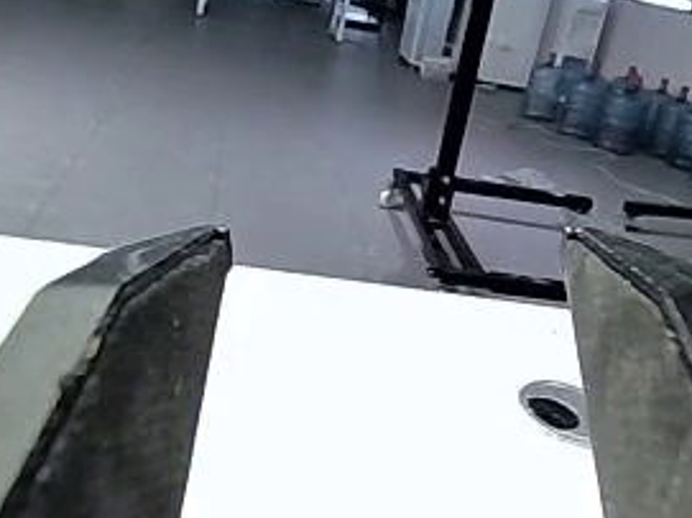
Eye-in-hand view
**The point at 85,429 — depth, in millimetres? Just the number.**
65

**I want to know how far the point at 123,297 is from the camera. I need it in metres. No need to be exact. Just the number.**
0.08

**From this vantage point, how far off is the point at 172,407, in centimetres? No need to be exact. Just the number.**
8

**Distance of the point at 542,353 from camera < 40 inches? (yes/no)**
Yes

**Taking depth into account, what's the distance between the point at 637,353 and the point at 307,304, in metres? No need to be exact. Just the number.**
0.41

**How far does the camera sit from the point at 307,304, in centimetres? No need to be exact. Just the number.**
48

